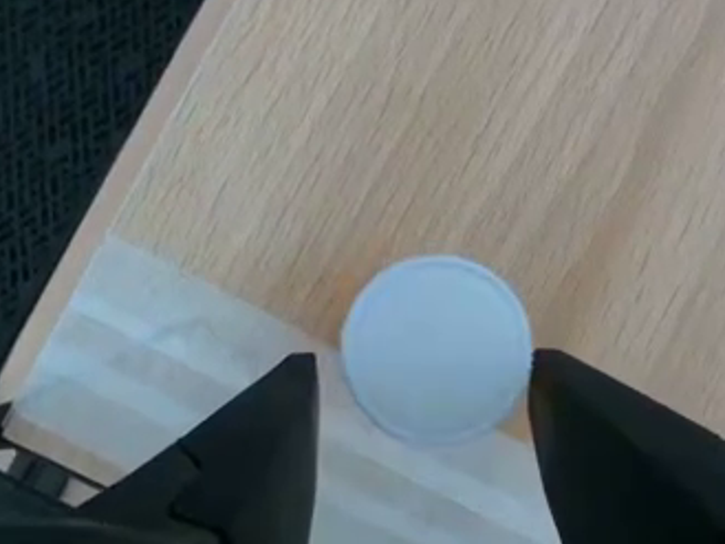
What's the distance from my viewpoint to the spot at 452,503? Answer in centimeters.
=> roughly 15.4 centimeters
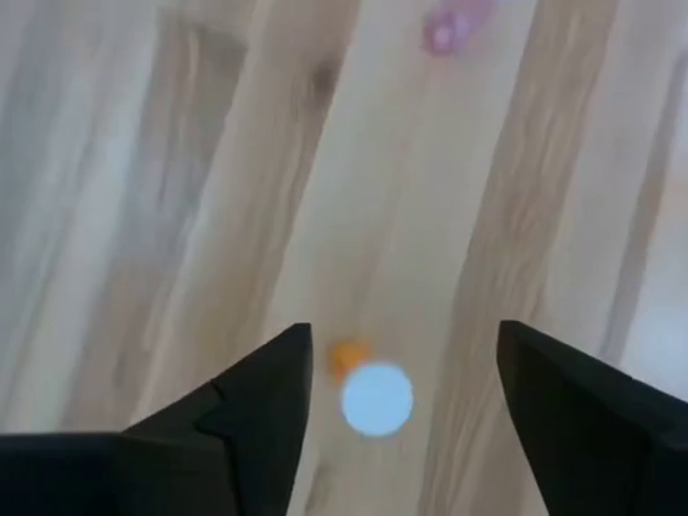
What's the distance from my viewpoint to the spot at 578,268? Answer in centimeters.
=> roughly 24.6 centimeters
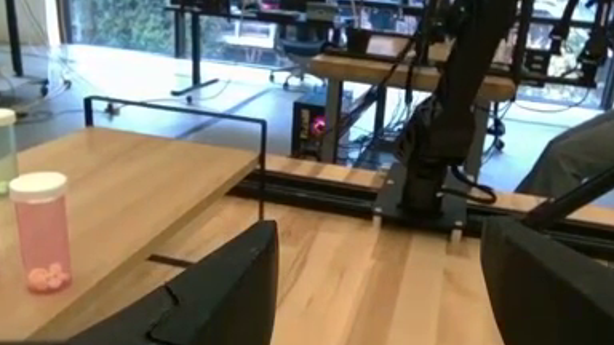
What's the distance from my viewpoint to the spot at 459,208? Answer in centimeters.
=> roughly 72.0 centimeters
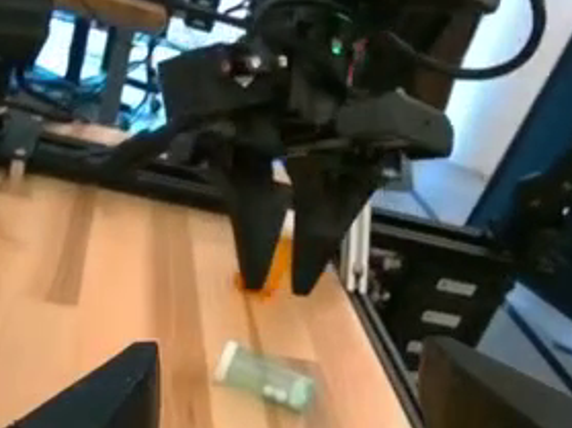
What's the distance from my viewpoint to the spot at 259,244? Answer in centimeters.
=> roughly 39.7 centimeters
